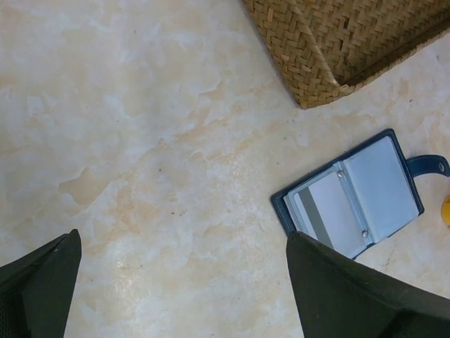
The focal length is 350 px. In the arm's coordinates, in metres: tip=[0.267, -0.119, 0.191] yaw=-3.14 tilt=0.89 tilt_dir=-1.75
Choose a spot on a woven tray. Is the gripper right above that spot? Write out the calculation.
Woven tray: pixel (336, 39)
Where the gripper would land: (138, 217)
Offset right in the picture ≈ 0.199 m
Offset up in the picture ≈ 0.180 m
Picture right, in the arm's axes = (cos(yaw), sin(yaw)) = (cos(-3.14), sin(-3.14)) = (-1.000, -0.002)
Picture up, in the arm's axes = (-sin(yaw), cos(yaw)) = (0.002, -1.000)
Move = offset right * picture right + offset up * picture up = 0.199 * (-1.000, -0.002) + 0.180 * (0.002, -1.000) = (-0.199, -0.180) m
Goal = tip + move = (0.267, -0.119) + (-0.199, -0.180) = (0.068, -0.299) m
Length of the move = sqrt((-0.199)^2 + (-0.180)^2) = 0.268 m
Lined up (within 0.02 m)? 0.268 >= 0.02, so no
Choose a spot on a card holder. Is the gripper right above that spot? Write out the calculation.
Card holder: pixel (353, 202)
Where the gripper would land: (138, 217)
Offset right in the picture ≈ 0.220 m
Offset up in the picture ≈ 0.014 m
Picture right, in the arm's axes = (cos(yaw), sin(yaw)) = (cos(-3.14), sin(-3.14)) = (-1.000, -0.002)
Picture up, in the arm's axes = (-sin(yaw), cos(yaw)) = (0.002, -1.000)
Move = offset right * picture right + offset up * picture up = 0.220 * (-1.000, -0.002) + 0.014 * (0.002, -1.000) = (-0.220, -0.014) m
Goal = tip + move = (0.267, -0.119) + (-0.220, -0.014) = (0.047, -0.133) m
Length of the move = sqrt((-0.220)^2 + (-0.014)^2) = 0.220 m
Lined up (within 0.02 m)? 0.220 >= 0.02, so no
